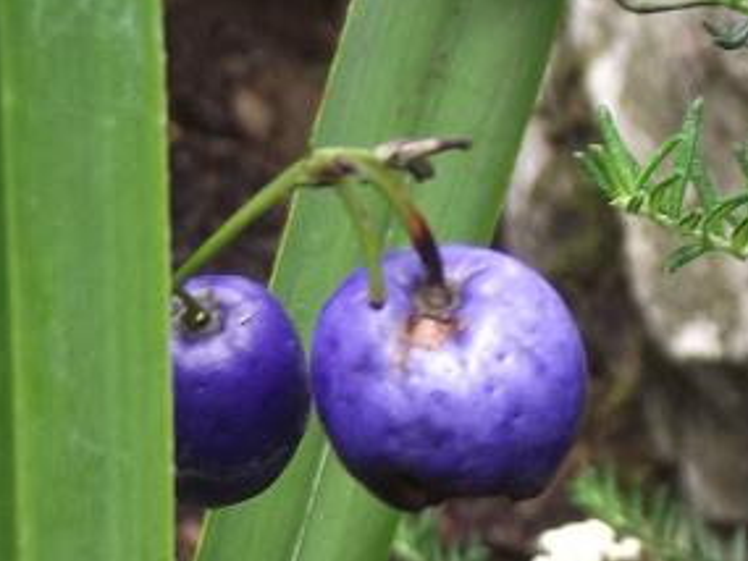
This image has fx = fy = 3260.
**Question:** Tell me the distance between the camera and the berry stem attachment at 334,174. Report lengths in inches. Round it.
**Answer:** 7 inches

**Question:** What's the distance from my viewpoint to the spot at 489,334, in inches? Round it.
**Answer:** 7 inches

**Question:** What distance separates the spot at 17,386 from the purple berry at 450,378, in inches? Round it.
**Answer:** 1 inch

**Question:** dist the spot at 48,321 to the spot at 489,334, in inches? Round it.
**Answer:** 1 inch

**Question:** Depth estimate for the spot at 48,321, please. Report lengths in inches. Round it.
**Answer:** 7 inches

